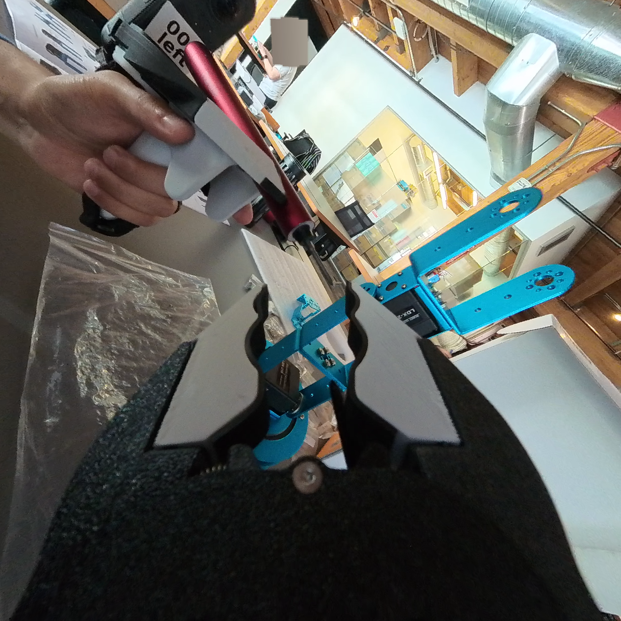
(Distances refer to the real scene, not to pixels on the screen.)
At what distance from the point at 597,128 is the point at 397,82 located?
3897mm

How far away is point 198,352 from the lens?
8.7cm

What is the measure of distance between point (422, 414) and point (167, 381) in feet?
0.236

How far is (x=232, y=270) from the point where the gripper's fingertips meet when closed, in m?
0.337

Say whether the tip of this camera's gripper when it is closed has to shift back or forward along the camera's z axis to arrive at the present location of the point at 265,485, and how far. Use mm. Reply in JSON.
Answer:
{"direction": "back", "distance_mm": 102}

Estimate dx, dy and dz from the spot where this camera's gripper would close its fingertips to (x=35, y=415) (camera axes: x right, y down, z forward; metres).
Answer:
(-0.175, 0.082, 0.014)

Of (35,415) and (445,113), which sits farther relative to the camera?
(445,113)

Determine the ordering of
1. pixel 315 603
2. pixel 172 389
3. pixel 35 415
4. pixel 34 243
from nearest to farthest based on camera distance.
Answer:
pixel 315 603
pixel 172 389
pixel 35 415
pixel 34 243

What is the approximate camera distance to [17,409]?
0.162 m

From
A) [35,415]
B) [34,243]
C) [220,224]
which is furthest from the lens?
[220,224]

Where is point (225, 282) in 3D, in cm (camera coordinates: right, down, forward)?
(-13.7, -4.6, 42.0)

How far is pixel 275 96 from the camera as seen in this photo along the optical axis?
135.99 inches

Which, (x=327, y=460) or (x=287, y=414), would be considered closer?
(x=287, y=414)

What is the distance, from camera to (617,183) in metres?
3.061

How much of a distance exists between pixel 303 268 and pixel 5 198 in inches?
23.45

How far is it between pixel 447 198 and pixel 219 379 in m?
5.268

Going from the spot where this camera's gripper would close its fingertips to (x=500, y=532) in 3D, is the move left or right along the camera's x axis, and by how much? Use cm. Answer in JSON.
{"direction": "right", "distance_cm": 3.3}

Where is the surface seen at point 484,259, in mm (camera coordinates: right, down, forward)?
(2660, -774, 3986)

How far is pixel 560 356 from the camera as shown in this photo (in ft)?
1.098

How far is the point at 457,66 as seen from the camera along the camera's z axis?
3.727 meters

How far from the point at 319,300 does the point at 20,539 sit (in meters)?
0.613

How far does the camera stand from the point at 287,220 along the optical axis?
15.7 cm

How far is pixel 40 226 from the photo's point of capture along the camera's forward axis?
23.7 cm

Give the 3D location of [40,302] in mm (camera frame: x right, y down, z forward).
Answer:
(-211, -6, 204)

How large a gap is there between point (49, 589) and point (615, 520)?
0.607 m

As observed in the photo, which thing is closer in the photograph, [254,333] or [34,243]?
[254,333]

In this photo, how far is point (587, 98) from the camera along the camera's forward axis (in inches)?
83.91
